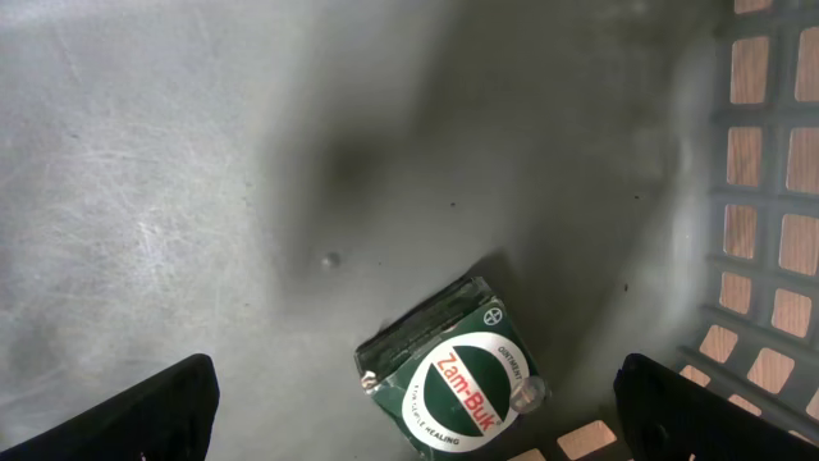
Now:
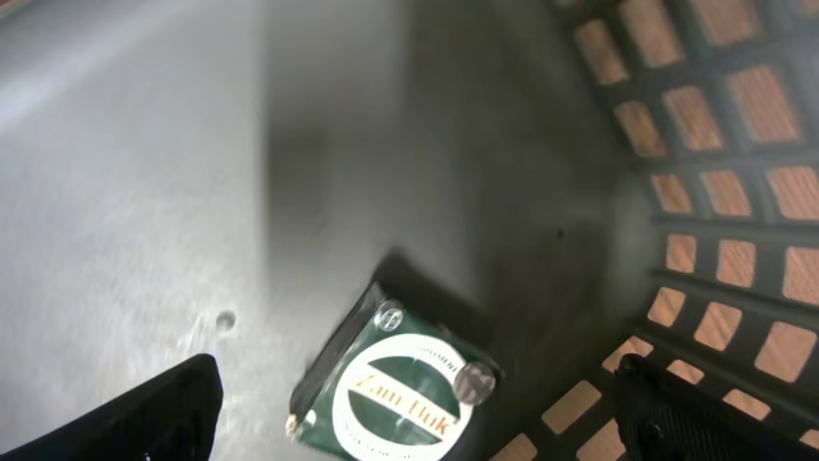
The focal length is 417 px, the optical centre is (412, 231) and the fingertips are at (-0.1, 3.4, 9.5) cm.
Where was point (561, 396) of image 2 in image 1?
[579, 426]
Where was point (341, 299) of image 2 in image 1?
[437, 277]
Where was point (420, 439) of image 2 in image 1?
[465, 429]
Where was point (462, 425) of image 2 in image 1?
[503, 427]
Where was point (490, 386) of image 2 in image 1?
[538, 401]
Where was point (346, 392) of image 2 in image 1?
[428, 366]
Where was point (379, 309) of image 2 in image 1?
[487, 304]
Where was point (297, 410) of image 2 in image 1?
[373, 367]
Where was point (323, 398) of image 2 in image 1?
[409, 365]
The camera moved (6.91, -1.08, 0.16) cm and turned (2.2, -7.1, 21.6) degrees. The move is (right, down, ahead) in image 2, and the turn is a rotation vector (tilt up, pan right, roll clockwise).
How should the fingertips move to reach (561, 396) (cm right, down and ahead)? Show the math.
Same point in image 1: (579, 426)
Lens distortion: small
Corrected for the turn = (579, 426) rotated by (-2.2, 7.1, -21.6) degrees = (715, 368)
Shift in x = 715 - 561 = 154 px
Pixels from centre = 715 - 412 = 303 px
Depth = (focal length * move right - pixels from centre * move ahead) / shift = (417 * 6.91 - 303 * 0.16) / 154 = (2881.47 - 48.48) / 154 = 2832.99 / 154 = 18.4 cm
Right of the camera = (x - centre x) * depth / focal length = (561 - 412) * 18.4 / 417 = 6.6 cm
Down from the camera = (y - centre y) * depth / focal length = (396 - 231) * 18.4 / 417 = 7.3 cm
Offset = (right, down, depth) - fingertips = (6.6, 7.3, 18.4) - (-0.1, 3.4, 9.5) = (6.7, 3.9, 8.9) cm
Between the fingers? no
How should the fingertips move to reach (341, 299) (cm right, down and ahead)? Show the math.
Same point in image 1: (437, 277)
Lens distortion: small
Corrected for the turn = (437, 277) rotated by (-2.2, 7.1, -21.6) degrees = (507, 271)
Shift in x = 507 - 341 = 166 px
Pixels from centre = 507 - 412 = 95 px
Depth = (focal length * move right - pixels from centre * move ahead) / shift = (417 * 6.91 - 95 * 0.16) / 166 = (2881.47 - 15.2) / 166 = 2866.27 / 166 = 17.3 cm
Right of the camera = (x - centre x) * depth / focal length = (341 - 412) * 17.3 / 417 = -2.9 cm
Down from the camera = (y - centre y) * depth / focal length = (299 - 231) * 17.3 / 417 = 2.8 cm
Offset = (right, down, depth) - fingertips = (-2.9, 2.8, 17.3) - (-0.1, 3.4, 9.5) = (-2.8, -0.6, 7.8) cm
Between the fingers? no
